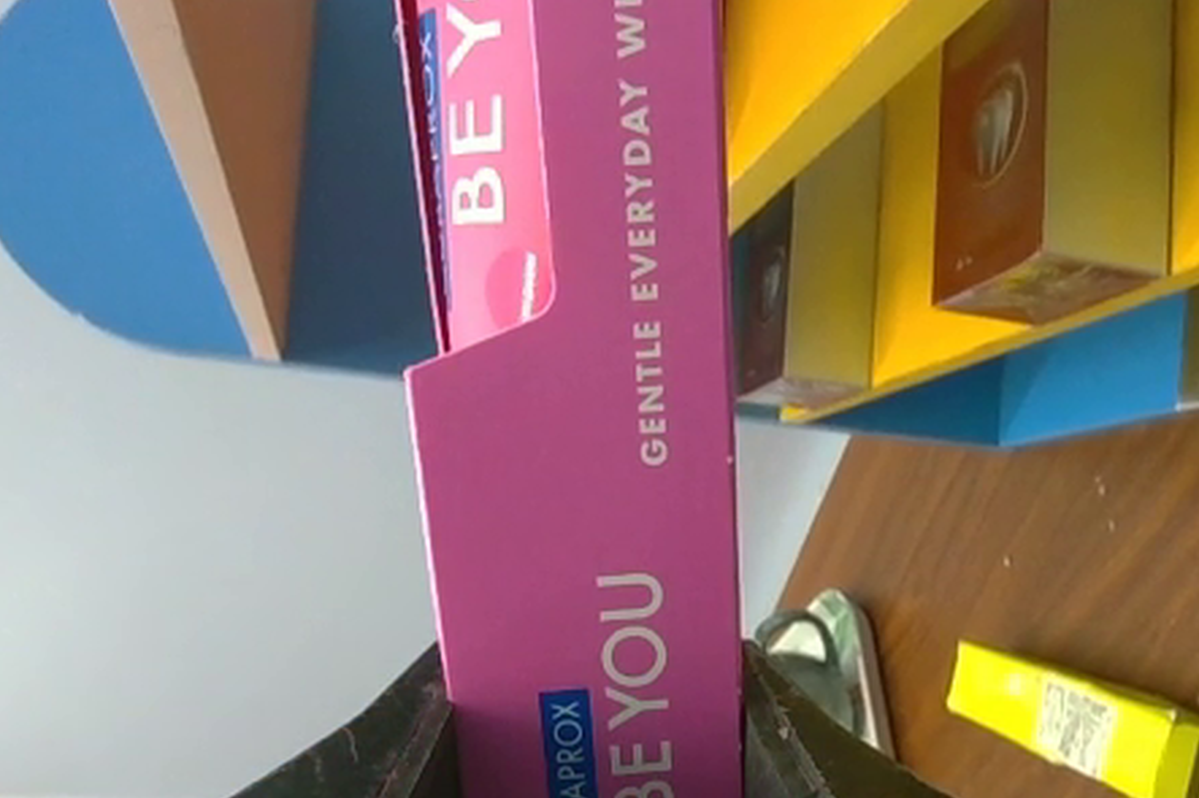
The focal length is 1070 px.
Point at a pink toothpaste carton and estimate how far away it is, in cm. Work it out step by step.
Position in the image: (572, 439)
Opposite edges: (406, 389), (728, 378)
Span in the image = √((728 − 406)² + (389 − 378)²) = 322 px
Actual span ≈ 3.2 cm
Depth = focal length × actual span / span in the image = 1070 × 3.2 / 322 = 10.6 cm
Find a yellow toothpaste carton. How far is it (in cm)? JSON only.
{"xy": [1167, 758], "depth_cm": 42.4}
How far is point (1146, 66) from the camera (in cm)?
29.2
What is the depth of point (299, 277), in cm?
49.4
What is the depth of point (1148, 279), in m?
0.294
